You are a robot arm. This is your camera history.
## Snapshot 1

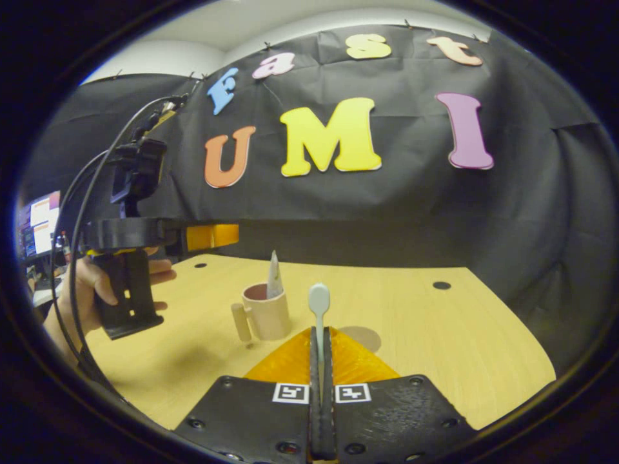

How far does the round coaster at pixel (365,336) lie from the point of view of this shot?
290 mm
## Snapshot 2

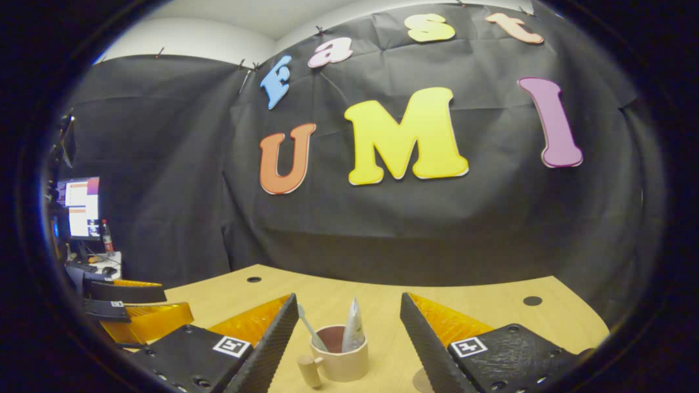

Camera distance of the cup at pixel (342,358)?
191 mm
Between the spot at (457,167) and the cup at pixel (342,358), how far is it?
526 mm
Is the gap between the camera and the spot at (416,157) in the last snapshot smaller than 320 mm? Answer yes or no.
no
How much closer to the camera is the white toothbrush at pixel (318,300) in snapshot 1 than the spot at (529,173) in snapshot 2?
236 mm
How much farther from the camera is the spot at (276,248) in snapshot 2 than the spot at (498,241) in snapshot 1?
332 mm
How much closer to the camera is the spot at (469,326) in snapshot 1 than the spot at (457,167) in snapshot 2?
236 mm
